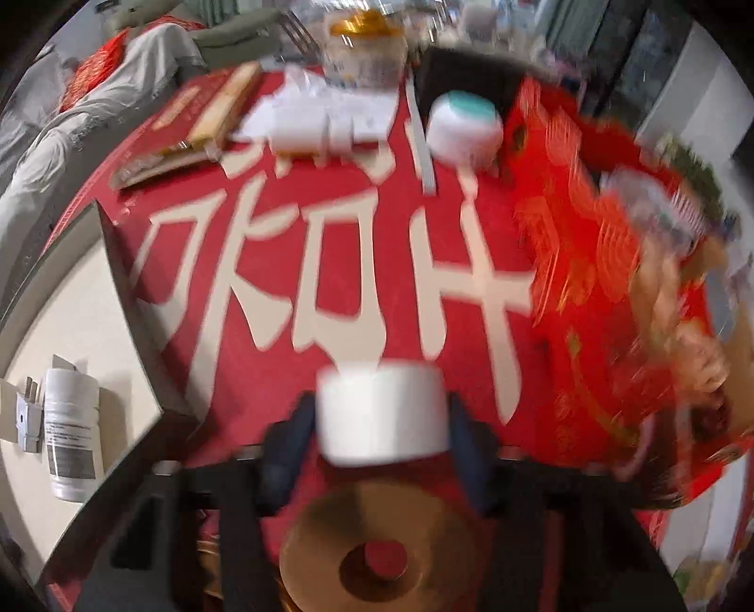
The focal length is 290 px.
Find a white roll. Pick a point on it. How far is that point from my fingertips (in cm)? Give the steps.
Where the fingertips would meet: at (382, 402), depth: about 12.9 cm
White roll: at (381, 415), depth: about 8.2 cm
Forward = object depth - fingertip depth = 8.2 - 12.9 = -4.7 cm
Right of the fingertips: about -0.1 cm
Down from the fingertips: about -0.9 cm
Straight-line distance = sqrt(forward^2 + right^2 + down^2) = sqrt((-4.7)^2 + (-0.1)^2 + (-0.9)^2) = 4.8 cm
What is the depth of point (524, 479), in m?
0.062
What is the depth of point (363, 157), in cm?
20.4
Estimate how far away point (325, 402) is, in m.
0.090
